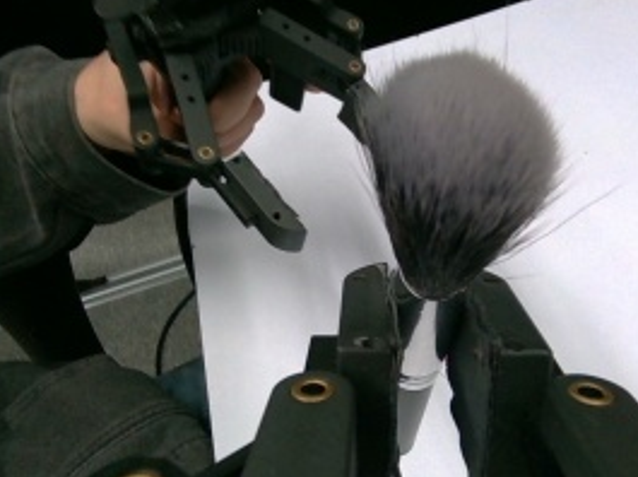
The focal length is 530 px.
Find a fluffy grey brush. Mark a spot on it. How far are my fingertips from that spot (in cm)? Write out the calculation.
Where the fingertips would meet: at (409, 298), depth: about 11.2 cm
Fluffy grey brush: at (463, 148), depth: about 7.0 cm
Forward = object depth - fingertip depth = 7.0 - 11.2 = -4.2 cm
Right of the fingertips: about 0.4 cm
Down from the fingertips: about -2.2 cm
Total distance = sqrt(forward^2 + right^2 + down^2) = sqrt((-4.2)^2 + 0.4^2 + (-2.2)^2) = 4.8 cm
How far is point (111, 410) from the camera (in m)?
0.325
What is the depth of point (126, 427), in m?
0.317
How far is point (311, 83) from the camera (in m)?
0.238
